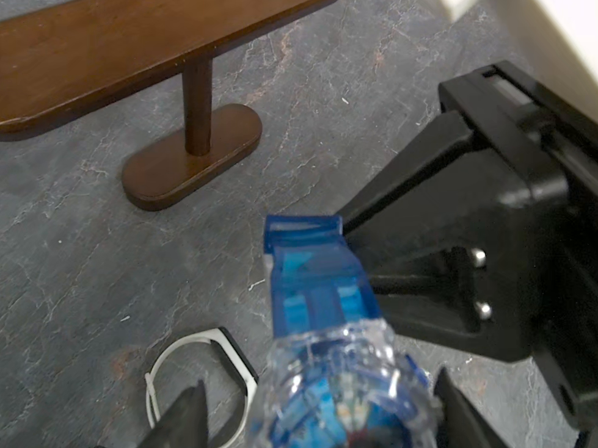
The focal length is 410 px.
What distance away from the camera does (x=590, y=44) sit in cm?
7.9

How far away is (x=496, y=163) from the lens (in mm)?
108

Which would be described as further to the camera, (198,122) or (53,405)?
(198,122)

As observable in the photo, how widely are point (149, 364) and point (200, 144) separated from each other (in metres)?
0.150

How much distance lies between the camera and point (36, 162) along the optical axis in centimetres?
32.3

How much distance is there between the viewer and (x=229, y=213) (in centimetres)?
33.9

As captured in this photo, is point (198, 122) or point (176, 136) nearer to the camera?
point (198, 122)

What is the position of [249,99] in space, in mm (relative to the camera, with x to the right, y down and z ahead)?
(-48, -115, 392)

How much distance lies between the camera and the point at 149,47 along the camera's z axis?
0.201 metres

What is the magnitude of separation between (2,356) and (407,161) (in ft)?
0.891

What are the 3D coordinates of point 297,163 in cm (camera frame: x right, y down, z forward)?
(-0.1, -5.3, 37.3)

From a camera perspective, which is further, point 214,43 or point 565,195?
point 214,43

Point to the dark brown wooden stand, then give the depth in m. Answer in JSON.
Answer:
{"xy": [148, 36], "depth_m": 0.202}

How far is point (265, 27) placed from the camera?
0.783 feet

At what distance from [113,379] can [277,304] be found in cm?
22.7

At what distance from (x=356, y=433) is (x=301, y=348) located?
17mm

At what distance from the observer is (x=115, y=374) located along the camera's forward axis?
278 mm

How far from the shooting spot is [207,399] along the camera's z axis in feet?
0.928
